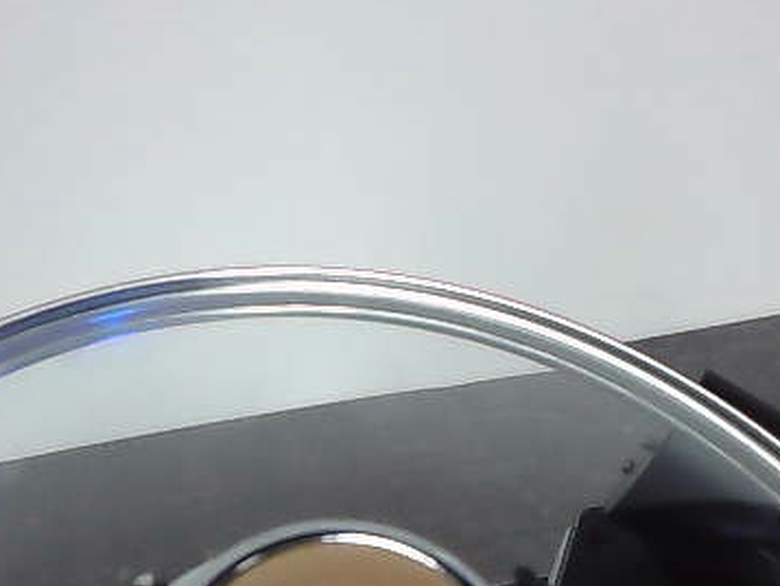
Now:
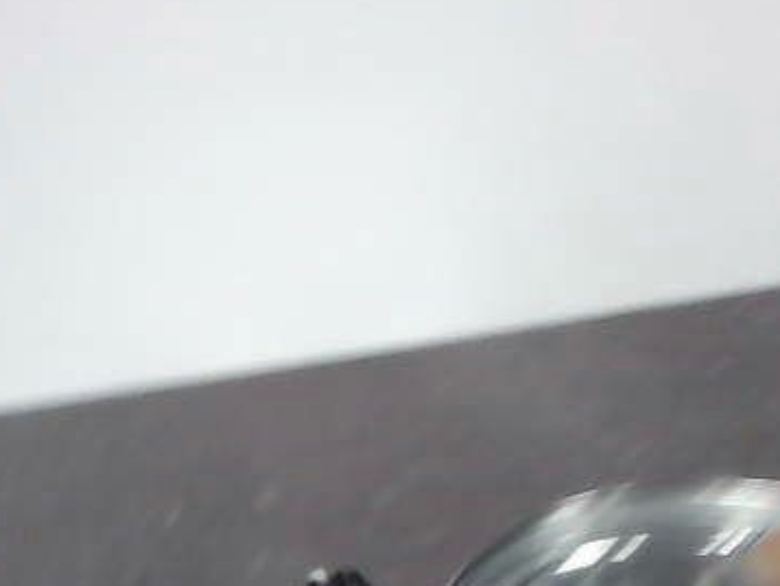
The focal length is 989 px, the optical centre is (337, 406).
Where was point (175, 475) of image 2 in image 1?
[131, 529]
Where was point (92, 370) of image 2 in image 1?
[52, 423]
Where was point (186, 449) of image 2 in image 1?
[141, 502]
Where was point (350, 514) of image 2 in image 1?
hidden
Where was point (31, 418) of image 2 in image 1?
out of view
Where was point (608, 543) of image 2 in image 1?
out of view
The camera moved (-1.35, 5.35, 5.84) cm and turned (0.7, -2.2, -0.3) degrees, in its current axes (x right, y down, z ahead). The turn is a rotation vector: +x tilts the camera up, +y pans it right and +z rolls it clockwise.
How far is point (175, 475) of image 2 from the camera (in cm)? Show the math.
Match in image 1: (131, 529)
Lens distortion: small
With the camera's turn undone = (131, 529) rotated by (-0.7, 2.2, 0.3) degrees = (169, 539)
Shift in y = 539 - 475 = 64 px
Pixels from centre = 539 - 406 = 133 px
Depth = (focal length * move down - pixels from centre * move ahead) / shift = (989 * 5.35 - 133 * 5.84) / 64 = (5291.15 - 776.72) / 64 = 4514.43 / 64 = 70.5 cm
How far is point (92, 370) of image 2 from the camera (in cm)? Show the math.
Match in image 1: (52, 423)
Lens distortion: small
With the camera's turn undone = (52, 423) rotated by (-0.7, 2.2, 0.3) degrees = (93, 433)
Shift in y = 433 - 370 = 63 px
Pixels from centre = 433 - 406 = 27 px
Depth = (focal length * move down - pixels from centre * move ahead) / shift = (989 * 5.35 - 27 * 5.84) / 63 = (5291.15 - 157.68) / 63 = 5133.47 / 63 = 81.5 cm
